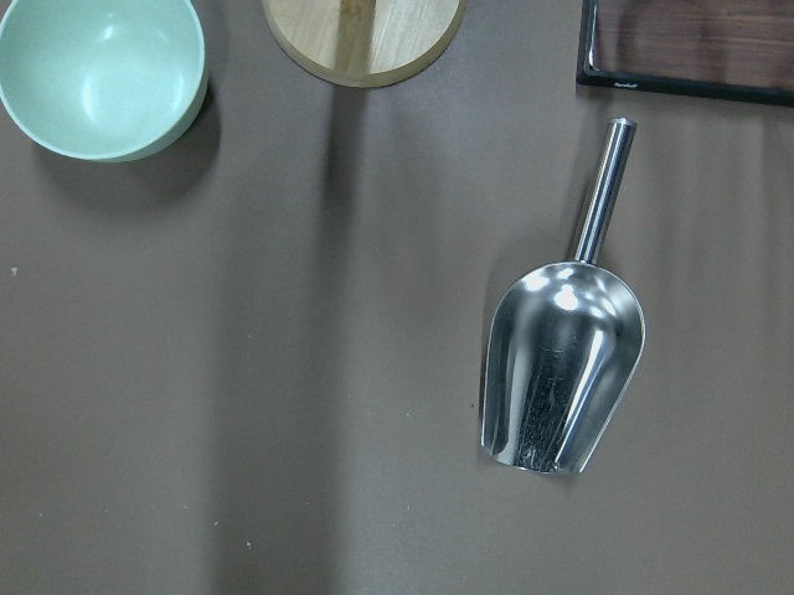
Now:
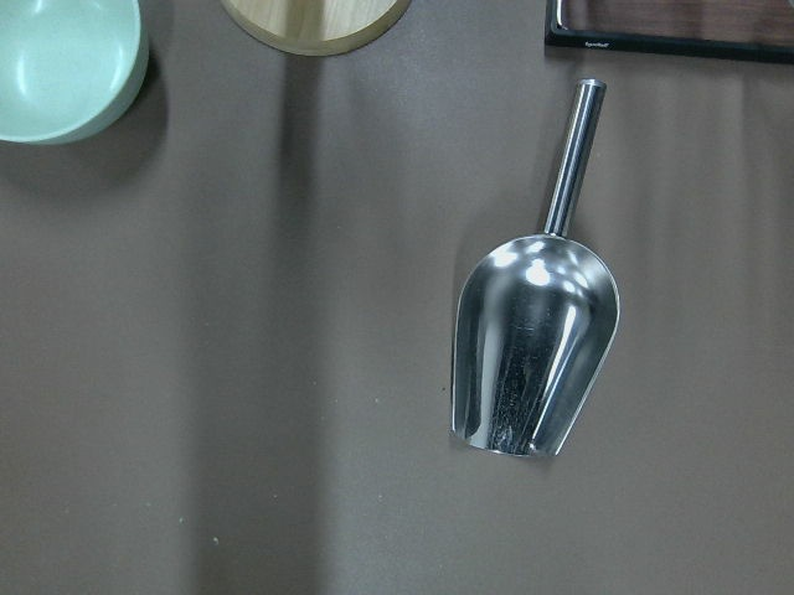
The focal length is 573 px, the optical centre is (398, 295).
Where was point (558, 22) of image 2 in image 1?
[590, 64]
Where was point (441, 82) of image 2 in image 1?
[477, 115]
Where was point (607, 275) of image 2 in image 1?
[634, 303]
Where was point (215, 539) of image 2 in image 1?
[248, 544]
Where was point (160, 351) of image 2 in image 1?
[203, 360]
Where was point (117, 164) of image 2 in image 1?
[170, 182]
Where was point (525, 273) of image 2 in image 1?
[554, 297]
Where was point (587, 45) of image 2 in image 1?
[617, 85]
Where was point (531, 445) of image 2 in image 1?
[556, 464]
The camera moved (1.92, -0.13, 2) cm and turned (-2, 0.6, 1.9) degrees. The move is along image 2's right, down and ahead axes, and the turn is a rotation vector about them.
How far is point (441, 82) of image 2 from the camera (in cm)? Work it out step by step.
Same point in image 1: (477, 115)
Lens distortion: small
Corrected for the turn = (477, 115) rotated by (2, -0.6, -1.9) degrees = (465, 91)
Parallax in x = 465 - 441 = 24 px
Pixels from centre = 465 - 398 = 67 px
Depth = (focal length * move right - pixels from centre * move ahead) / parallax = (573 * 1.92 - 67 * 2) / 24 = (1100.16 - 134) / 24 = 966.16 / 24 = 40.3 cm
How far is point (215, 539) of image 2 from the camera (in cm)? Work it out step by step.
Same point in image 1: (248, 544)
Lens distortion: small
Corrected for the turn = (248, 544) rotated by (2, -0.6, -1.9) degrees = (252, 526)
Parallax in x = 252 - 215 = 37 px
Pixels from centre = 252 - 398 = -146 px
Depth = (focal length * move right - pixels from centre * move ahead) / parallax = (573 * 1.92 - (-146) * 2) / 37 = (1100.16 - (-292)) / 37 = 1392.16 / 37 = 37.6 cm
